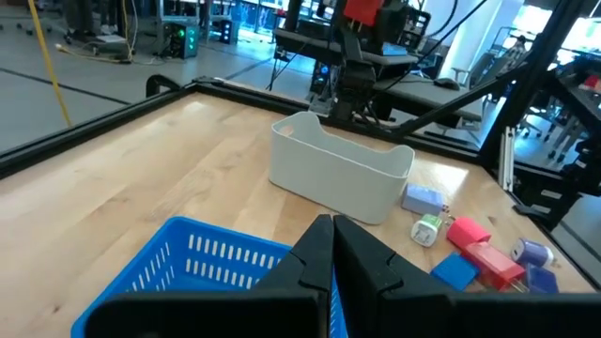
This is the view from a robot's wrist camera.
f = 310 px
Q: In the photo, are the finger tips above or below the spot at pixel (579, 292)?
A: above
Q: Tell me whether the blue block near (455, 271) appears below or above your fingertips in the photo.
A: below
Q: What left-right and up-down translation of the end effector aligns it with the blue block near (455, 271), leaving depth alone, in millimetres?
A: right: 165 mm, down: 171 mm
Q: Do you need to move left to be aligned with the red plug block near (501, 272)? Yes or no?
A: no
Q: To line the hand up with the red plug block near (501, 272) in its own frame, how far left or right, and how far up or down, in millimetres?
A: right: 218 mm, down: 171 mm
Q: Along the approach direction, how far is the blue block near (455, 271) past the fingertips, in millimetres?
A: approx. 192 mm
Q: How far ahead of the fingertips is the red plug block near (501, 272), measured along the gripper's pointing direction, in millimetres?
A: approx. 190 mm
